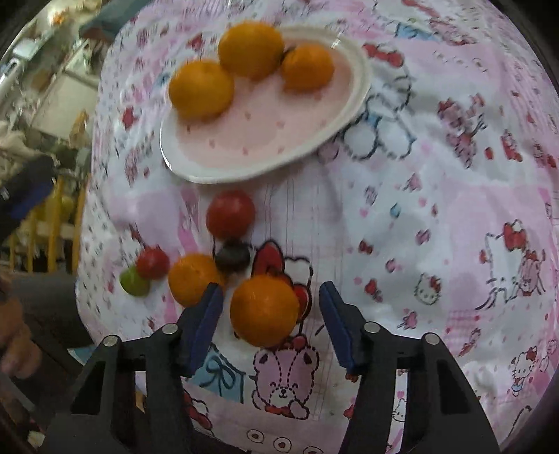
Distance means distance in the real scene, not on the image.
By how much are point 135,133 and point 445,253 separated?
33.8 cm

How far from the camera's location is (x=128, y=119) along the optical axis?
22.7 centimetres

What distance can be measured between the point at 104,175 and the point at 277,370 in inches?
11.53

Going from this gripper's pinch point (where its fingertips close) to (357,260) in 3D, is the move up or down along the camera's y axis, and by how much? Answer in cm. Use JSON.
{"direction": "up", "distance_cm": 2.1}

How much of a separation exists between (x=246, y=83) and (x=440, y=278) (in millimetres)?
231

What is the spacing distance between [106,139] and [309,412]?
1.663ft

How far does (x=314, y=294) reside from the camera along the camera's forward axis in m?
0.13

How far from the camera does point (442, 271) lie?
0.09 meters

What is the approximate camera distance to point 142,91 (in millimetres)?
235

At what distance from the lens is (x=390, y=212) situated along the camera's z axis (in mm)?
111

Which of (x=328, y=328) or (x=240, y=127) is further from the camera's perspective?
(x=240, y=127)

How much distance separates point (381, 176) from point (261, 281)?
0.10 m

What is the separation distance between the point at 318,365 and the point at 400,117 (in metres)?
0.18

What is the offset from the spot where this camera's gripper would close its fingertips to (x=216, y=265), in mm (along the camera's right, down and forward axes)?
(-40, -14, 18)

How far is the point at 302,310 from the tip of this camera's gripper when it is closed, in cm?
2.3

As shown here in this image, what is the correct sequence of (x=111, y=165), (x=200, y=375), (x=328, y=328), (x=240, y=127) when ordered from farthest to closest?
(x=111, y=165), (x=240, y=127), (x=200, y=375), (x=328, y=328)

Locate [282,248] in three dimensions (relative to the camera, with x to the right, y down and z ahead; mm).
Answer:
(7, 10, 140)

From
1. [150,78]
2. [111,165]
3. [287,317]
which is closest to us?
[287,317]

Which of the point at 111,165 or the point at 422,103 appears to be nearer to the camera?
the point at 422,103

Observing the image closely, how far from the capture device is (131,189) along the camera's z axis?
0.681ft

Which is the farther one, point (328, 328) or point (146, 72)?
point (146, 72)

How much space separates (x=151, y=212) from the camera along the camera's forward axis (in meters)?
0.19

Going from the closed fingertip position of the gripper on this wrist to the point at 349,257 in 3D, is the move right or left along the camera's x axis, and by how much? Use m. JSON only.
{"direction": "right", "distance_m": 0.045}

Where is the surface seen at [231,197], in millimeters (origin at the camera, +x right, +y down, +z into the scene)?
(-26, -23, 139)

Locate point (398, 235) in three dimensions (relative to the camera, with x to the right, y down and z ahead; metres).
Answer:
(0.073, 0.001, 0.108)

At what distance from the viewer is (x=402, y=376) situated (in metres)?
0.09

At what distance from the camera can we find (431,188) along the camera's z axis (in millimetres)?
103
